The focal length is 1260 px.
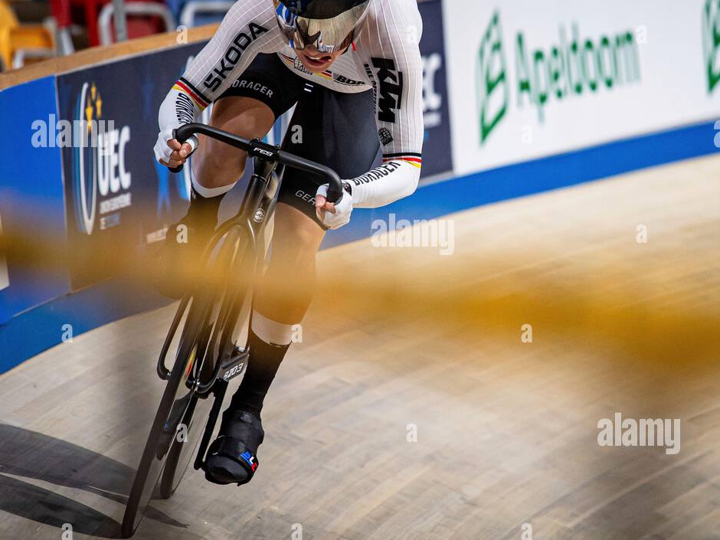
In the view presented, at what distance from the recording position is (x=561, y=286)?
17.9ft

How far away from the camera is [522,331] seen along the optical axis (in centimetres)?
499

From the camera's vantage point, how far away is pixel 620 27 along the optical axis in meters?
7.03

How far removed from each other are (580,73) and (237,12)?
383 centimetres

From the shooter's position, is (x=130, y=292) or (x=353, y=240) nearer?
(x=130, y=292)

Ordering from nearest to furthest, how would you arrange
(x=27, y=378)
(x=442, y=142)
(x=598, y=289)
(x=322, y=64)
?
(x=322, y=64), (x=27, y=378), (x=598, y=289), (x=442, y=142)

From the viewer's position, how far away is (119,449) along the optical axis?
3.97 meters

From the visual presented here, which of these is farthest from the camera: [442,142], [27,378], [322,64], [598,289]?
[442,142]

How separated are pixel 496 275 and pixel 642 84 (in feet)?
7.20

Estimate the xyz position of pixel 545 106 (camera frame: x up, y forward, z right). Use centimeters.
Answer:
(89, 680, 101)

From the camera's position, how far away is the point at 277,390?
4.42 metres

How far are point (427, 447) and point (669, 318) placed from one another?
150 cm

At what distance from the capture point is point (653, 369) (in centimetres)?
461

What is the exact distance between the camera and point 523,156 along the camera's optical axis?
6.77 meters

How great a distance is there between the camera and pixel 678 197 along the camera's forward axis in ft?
22.3

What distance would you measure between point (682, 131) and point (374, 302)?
299 cm

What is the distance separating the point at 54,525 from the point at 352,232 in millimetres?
2789

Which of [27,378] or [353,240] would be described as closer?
[27,378]

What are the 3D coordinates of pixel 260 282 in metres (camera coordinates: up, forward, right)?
(-0.03, 3.52, -0.28)

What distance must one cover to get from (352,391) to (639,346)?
1.19 metres

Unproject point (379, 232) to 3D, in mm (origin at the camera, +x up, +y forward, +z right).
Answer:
(183, 6126, 95)

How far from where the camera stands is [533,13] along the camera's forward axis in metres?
6.67

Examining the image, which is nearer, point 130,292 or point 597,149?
point 130,292
